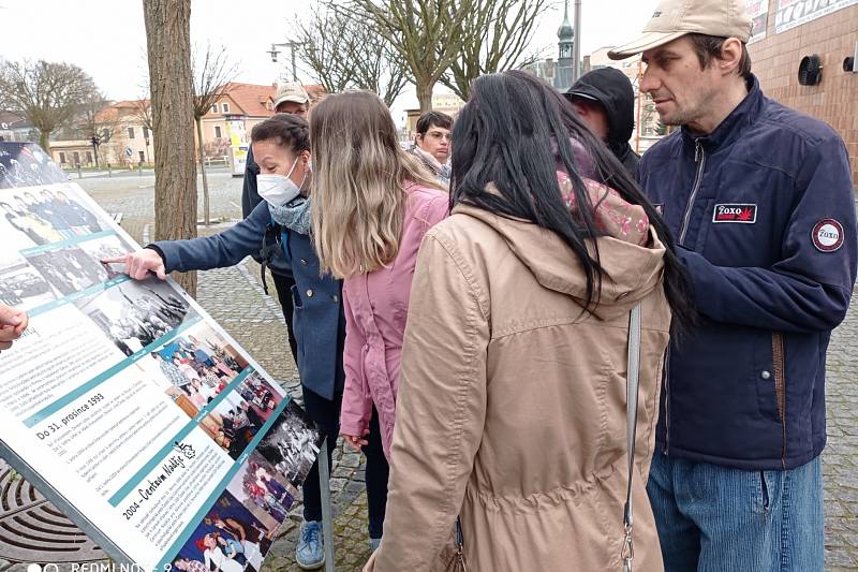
The length of the woman wearing white face mask is what? Answer in cm. Spell it out.
one hundred forty-eight centimetres
If I'm looking through this camera, how far away is the pink winter coat @ 383,321? Answer in cm. Spell it out.
two hundred fifty-six centimetres
How much length does the pink winter coat @ 383,321 have? Answer in cm. Spell it out.
seventy-four centimetres
At what distance from the camera does the woman wearing white face mask appear? Answer in cm. Spell it out.
two hundred ninety-seven centimetres
